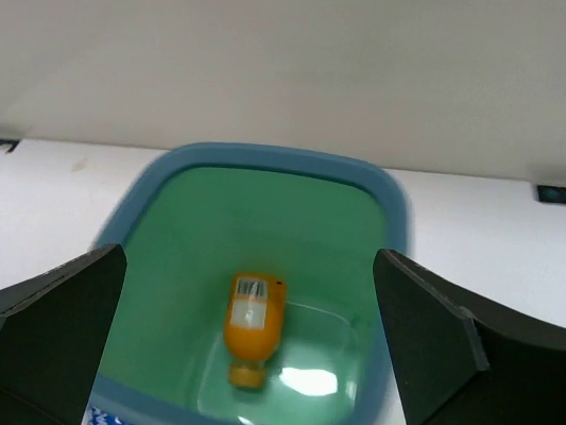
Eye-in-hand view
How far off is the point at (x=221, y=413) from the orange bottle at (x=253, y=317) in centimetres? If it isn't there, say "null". As the crow flies, the orange bottle at (x=253, y=317) to the point at (x=221, y=413) is 11.1cm.
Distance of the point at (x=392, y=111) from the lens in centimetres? Looking through the camera, the point at (x=392, y=111) is about 55.1cm away.
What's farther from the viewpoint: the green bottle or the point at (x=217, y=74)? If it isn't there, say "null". null
